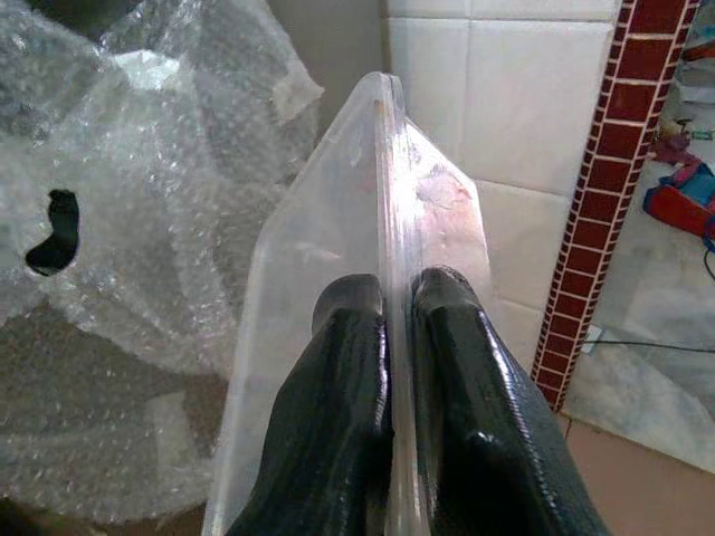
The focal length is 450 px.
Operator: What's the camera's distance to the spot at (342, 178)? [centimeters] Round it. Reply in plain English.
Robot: The distance from the camera to the spot at (342, 178) is 17 cm.
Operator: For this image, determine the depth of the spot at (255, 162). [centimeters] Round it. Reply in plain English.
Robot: Relative to the camera, the spot at (255, 162) sits at a depth of 34 cm.
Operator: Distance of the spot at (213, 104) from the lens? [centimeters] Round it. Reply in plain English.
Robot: Measured from the camera, the spot at (213, 104) is 30 cm away.
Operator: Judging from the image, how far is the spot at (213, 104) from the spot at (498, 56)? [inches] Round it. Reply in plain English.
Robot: Measured in 3D, the distance from the spot at (213, 104) to the spot at (498, 56) is 17 in.
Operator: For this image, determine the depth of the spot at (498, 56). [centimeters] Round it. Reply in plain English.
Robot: Along the camera's viewing axis, the spot at (498, 56) is 59 cm out.
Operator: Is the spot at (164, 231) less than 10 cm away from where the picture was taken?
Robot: No
